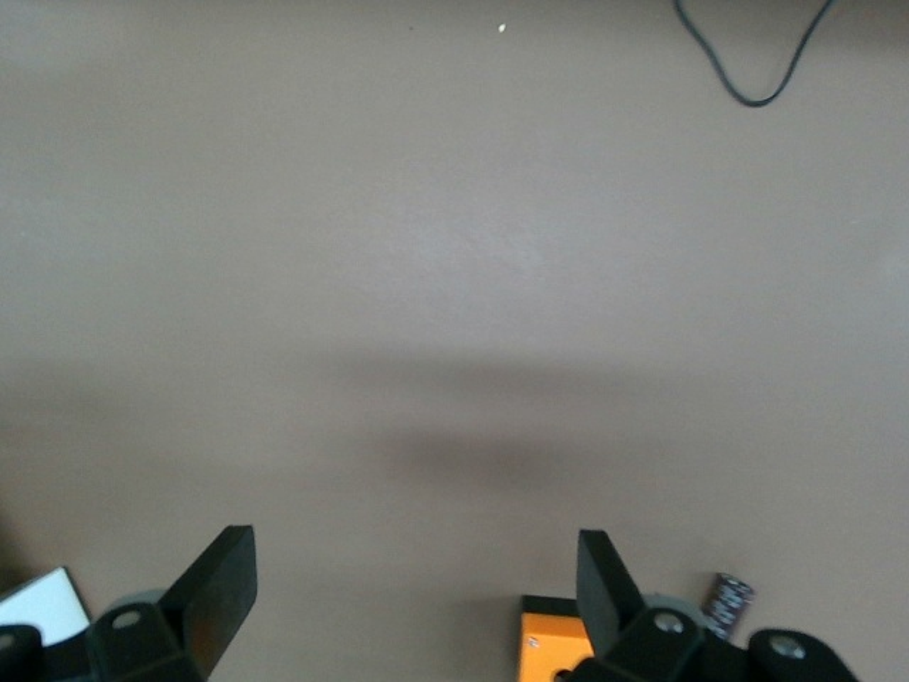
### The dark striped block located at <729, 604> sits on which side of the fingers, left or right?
right

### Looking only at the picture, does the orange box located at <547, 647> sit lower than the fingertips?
yes

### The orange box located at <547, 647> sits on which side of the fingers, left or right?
right

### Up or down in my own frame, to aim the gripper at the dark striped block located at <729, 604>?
down

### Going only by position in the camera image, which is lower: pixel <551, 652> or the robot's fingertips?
pixel <551, 652>

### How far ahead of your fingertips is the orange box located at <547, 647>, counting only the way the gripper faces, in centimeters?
27.2 centimeters

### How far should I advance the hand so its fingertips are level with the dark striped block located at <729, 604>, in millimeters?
297 millimeters

